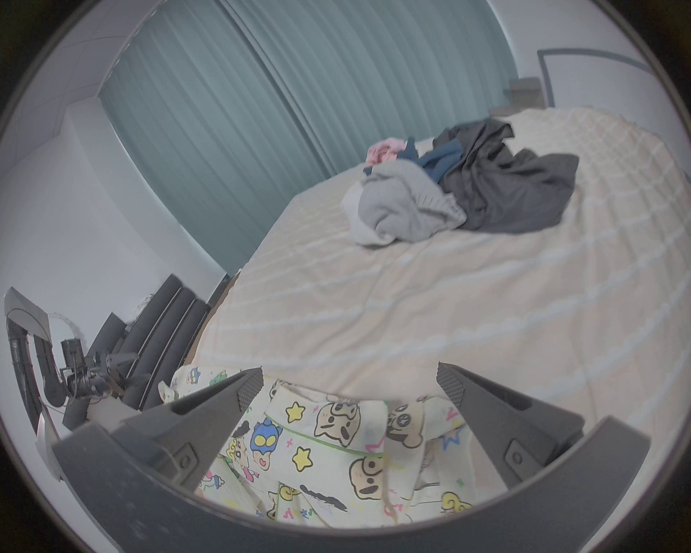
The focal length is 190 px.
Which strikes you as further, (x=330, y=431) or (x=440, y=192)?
(x=440, y=192)

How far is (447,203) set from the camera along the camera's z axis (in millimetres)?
282

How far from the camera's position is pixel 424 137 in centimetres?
109.4

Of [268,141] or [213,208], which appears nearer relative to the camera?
[268,141]

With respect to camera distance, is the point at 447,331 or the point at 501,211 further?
the point at 501,211

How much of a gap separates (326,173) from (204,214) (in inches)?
50.25

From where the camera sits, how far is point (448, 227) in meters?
0.293

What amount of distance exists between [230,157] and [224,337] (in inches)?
60.05

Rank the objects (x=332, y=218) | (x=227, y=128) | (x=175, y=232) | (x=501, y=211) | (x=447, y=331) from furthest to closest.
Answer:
(x=175, y=232) → (x=227, y=128) → (x=332, y=218) → (x=501, y=211) → (x=447, y=331)

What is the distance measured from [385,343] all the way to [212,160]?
1.852 meters

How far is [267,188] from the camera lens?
4.665 ft

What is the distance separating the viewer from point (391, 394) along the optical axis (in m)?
0.170

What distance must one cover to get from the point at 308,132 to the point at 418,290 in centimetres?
137.5

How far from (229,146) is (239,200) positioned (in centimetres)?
48.4

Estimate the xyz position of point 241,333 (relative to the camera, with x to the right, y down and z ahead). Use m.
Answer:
(-0.229, 0.127, 0.372)

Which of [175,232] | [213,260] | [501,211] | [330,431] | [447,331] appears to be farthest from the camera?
[213,260]

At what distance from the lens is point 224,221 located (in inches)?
63.65

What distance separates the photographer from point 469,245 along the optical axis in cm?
25.4

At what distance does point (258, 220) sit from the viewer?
1.638m

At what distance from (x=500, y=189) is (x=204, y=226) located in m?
2.223

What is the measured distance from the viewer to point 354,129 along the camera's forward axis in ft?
3.576

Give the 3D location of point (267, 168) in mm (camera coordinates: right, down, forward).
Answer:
(-618, -865, 1305)

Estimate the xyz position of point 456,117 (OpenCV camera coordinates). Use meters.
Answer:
(0.808, -1.145, 0.963)
